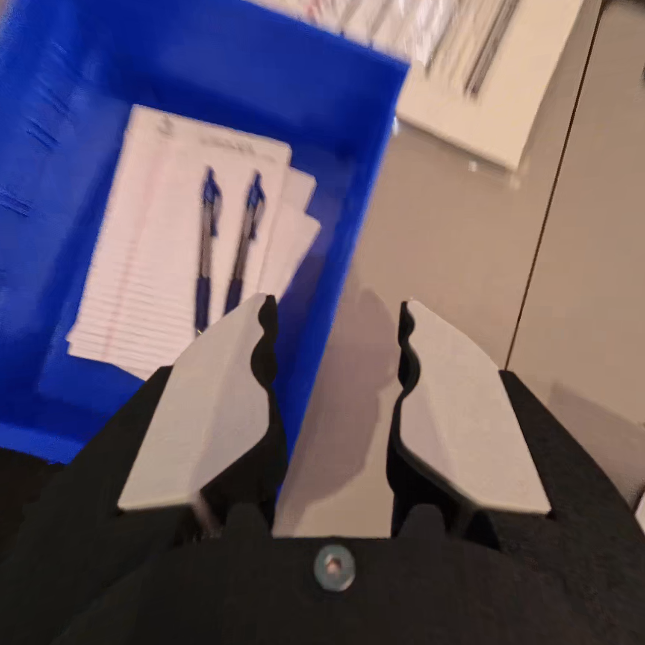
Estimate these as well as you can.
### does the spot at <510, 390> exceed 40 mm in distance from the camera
Yes.

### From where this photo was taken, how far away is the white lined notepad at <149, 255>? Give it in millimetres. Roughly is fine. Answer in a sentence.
The white lined notepad at <149, 255> sits about 280 mm away.

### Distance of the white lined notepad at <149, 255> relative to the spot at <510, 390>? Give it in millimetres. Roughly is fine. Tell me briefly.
About 278 mm, straight-line.

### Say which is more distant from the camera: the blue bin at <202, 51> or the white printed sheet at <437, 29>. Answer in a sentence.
The white printed sheet is further away.

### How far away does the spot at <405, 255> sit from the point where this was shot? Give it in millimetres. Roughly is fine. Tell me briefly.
Approximately 295 mm.

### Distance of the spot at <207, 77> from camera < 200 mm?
No.

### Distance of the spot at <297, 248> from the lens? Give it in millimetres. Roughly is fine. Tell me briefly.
Estimated at 288 mm.

